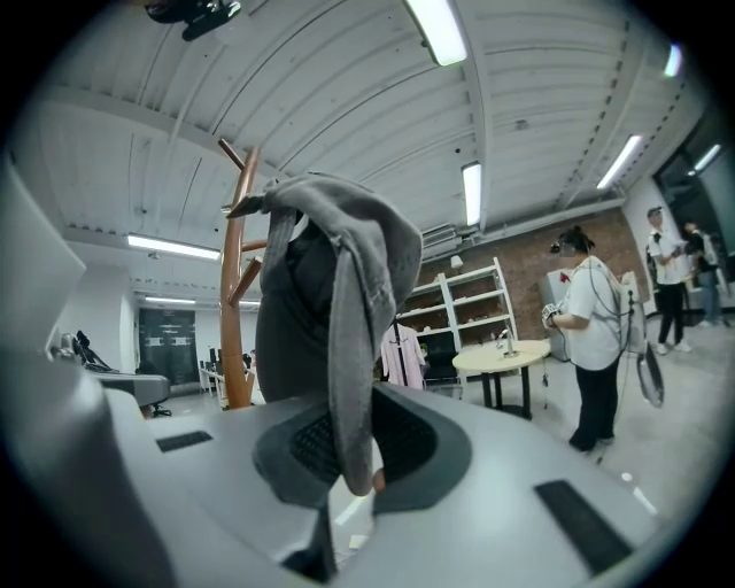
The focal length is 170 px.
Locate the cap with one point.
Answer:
(334, 300)

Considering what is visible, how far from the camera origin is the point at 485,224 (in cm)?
269.4

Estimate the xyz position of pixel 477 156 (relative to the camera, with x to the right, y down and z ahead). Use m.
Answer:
(1.244, -1.603, 1.477)

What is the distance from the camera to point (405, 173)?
1735 millimetres

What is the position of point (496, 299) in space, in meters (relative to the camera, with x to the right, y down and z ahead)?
(2.214, 0.051, 2.609)

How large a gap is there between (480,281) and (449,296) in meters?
0.730

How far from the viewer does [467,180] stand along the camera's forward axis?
147.2cm

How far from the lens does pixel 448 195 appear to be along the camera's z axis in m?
2.157

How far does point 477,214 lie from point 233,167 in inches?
112.72

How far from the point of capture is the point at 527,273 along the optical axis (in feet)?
8.095

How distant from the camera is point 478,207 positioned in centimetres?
193.0

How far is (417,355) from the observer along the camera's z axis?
2251mm

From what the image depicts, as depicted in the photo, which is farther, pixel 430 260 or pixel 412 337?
pixel 430 260

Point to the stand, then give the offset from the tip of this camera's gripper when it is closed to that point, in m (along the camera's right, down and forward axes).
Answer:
(238,311), offset (-0.195, -0.029, 0.124)

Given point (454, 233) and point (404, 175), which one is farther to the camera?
point (454, 233)

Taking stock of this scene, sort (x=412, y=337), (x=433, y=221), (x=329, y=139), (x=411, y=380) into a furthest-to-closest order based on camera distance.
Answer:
(x=433, y=221) > (x=412, y=337) > (x=411, y=380) > (x=329, y=139)

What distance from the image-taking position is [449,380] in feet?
8.351

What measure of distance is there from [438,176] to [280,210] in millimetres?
2381

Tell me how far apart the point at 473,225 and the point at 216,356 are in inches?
237.38
